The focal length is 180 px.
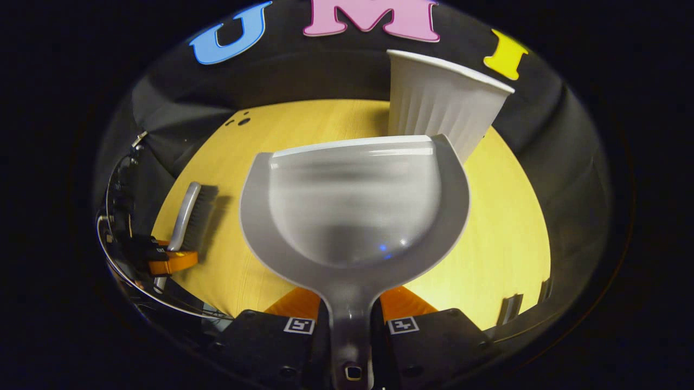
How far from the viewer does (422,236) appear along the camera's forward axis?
0.137 meters

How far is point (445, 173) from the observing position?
0.145 m

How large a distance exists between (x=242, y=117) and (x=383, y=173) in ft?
2.465

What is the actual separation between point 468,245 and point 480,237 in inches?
1.37

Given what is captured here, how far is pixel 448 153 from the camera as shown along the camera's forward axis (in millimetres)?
142

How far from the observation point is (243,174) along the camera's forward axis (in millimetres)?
380

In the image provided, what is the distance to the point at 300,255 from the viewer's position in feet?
0.483

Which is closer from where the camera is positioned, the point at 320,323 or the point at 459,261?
the point at 320,323

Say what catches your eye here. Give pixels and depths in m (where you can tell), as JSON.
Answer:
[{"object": "white ribbed garbage bin", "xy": [439, 103]}, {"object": "grey dustpan", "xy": [355, 211], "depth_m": 0.159}, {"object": "broom", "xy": [190, 214]}]

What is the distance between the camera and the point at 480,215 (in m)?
0.269

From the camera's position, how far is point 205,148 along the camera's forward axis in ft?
1.622

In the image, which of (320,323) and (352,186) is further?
(352,186)

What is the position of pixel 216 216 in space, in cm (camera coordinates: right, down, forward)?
(-30.5, 4.6, 31.5)

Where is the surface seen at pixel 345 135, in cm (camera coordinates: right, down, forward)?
(-0.6, -19.2, 43.0)

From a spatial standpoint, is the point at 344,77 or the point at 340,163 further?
the point at 344,77

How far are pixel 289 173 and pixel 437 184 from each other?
15.3cm

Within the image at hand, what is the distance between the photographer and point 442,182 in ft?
0.481

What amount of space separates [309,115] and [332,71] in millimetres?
195
